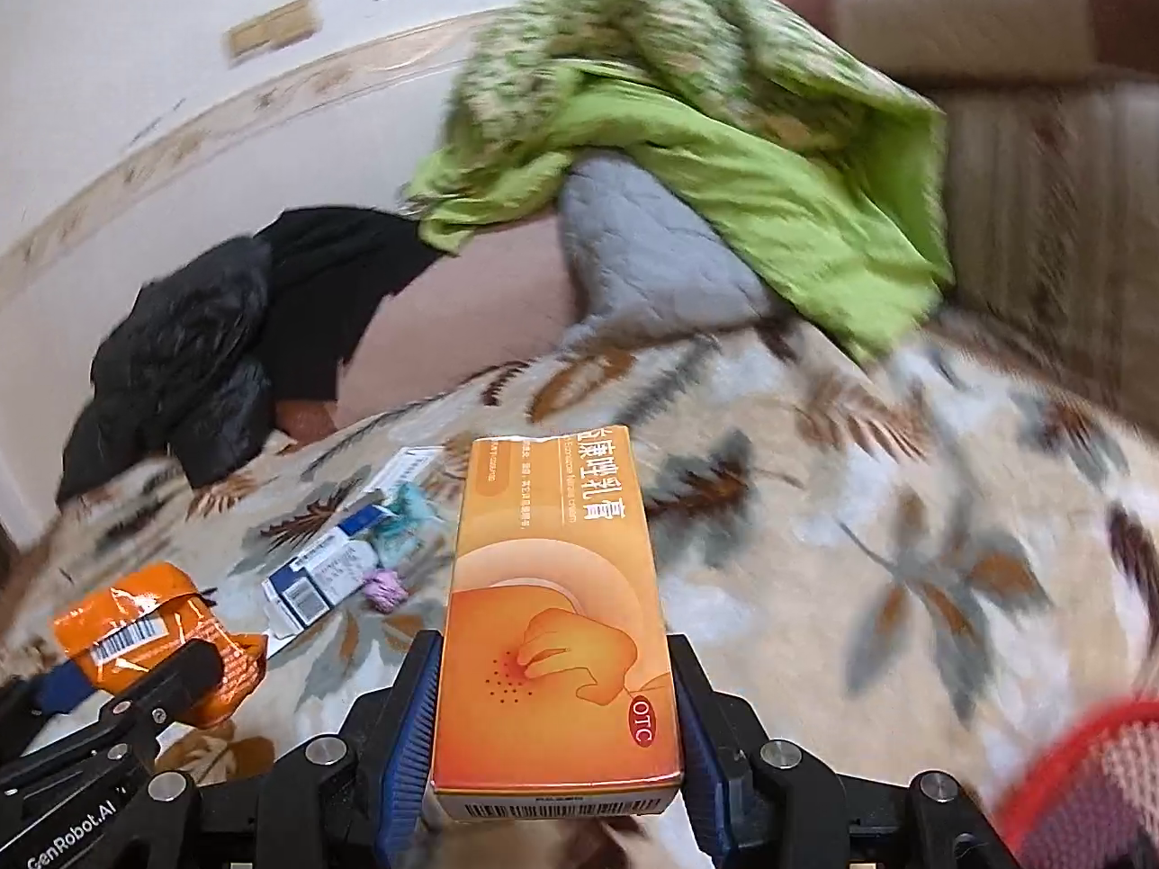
More than 7 cm wide: is that true of the orange medicine box seen at (555, 678)? Format: JSON
=> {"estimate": false}
Could you check which is nearer to the camera, the orange medicine box seen at (555, 678) or the grey pillow? Format: JSON
=> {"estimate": "orange medicine box"}
